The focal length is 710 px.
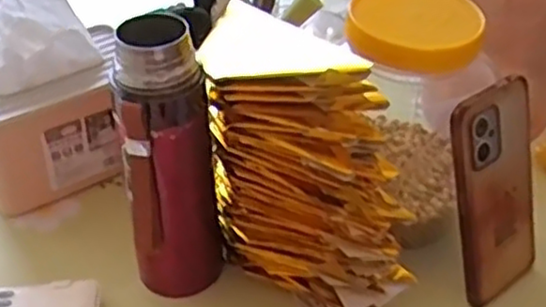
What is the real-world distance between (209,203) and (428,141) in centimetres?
20.6

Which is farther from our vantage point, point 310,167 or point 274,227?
point 274,227

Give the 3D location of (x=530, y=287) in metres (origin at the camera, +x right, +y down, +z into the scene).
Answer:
(0.200, 0.104, 0.564)

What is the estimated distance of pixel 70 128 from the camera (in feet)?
1.988

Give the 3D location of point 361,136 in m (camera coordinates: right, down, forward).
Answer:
(0.055, -0.011, 0.448)

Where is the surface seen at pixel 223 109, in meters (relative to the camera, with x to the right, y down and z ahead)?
(-0.034, -0.030, 0.492)

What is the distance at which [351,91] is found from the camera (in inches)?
17.66

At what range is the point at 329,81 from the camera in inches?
17.34

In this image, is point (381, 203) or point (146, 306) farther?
point (146, 306)

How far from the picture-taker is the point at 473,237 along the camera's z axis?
51.4cm

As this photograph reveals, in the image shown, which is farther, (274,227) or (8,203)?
(8,203)

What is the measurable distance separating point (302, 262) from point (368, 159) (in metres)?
0.106

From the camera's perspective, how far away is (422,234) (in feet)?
1.869

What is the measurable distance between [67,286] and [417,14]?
33.3 cm

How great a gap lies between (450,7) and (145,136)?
244mm

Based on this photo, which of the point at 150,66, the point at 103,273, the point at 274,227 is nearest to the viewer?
the point at 150,66

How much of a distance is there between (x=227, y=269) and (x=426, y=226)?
161 millimetres

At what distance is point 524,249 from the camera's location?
0.555 m

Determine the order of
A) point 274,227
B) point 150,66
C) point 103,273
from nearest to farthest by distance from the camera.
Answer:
point 150,66
point 274,227
point 103,273

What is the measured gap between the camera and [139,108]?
17.27 inches

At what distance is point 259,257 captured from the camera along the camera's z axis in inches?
21.06

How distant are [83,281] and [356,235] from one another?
217mm

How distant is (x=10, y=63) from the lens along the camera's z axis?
59.4cm
